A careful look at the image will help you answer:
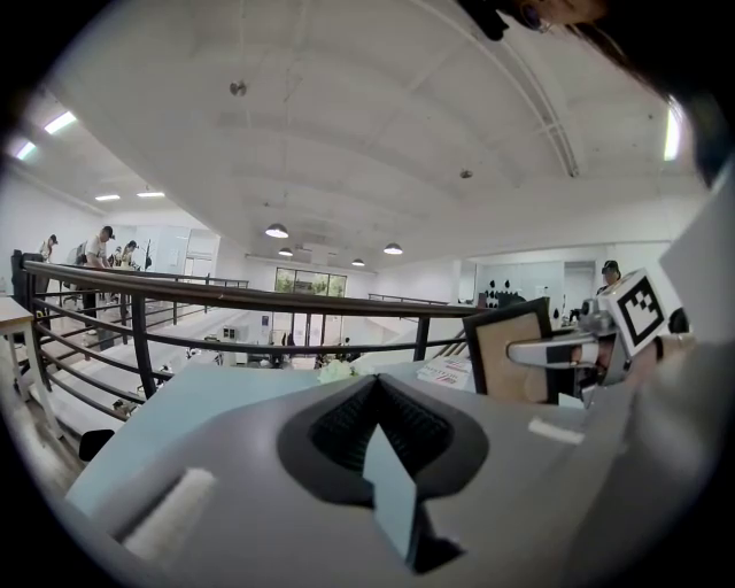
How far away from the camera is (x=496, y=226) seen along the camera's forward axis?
2.923 m

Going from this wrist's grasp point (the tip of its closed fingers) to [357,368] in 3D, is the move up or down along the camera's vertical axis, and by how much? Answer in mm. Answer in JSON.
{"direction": "down", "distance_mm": 170}

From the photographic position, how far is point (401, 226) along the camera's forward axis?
496.4cm

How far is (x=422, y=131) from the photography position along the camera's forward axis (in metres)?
2.016

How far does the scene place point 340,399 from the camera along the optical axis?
0.230 ft

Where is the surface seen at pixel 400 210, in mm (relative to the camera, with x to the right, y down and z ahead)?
(778, -2046, 4235)

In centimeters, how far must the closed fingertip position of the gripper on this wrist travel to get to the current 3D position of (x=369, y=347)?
71.5

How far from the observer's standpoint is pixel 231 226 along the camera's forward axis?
3464 millimetres

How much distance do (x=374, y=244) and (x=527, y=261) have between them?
4739mm

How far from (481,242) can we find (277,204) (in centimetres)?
498.2

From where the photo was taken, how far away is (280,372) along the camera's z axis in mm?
492

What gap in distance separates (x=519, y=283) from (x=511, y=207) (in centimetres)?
206.4

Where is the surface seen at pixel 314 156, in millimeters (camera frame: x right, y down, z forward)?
(-1034, -2435, 2628)

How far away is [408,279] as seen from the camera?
5.406m

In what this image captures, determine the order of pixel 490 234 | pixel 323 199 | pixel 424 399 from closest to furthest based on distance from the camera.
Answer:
pixel 424 399 < pixel 490 234 < pixel 323 199

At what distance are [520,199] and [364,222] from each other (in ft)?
12.794

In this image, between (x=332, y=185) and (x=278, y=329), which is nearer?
(x=332, y=185)

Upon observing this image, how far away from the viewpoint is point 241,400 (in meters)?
0.316

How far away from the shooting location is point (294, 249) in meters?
5.662

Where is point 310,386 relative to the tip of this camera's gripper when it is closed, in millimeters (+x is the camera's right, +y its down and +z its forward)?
(-181, 230, 337)

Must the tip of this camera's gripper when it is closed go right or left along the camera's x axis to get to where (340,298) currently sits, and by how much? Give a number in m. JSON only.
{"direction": "left", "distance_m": 0.133}

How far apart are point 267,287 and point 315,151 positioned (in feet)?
14.948

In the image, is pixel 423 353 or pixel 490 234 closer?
pixel 423 353

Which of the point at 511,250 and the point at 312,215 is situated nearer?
the point at 511,250

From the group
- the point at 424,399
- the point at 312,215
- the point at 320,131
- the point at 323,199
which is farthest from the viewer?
the point at 312,215

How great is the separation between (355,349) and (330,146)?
10.697ft

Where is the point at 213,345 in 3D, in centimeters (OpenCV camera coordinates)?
(-60.4, 21.6, 50.8)
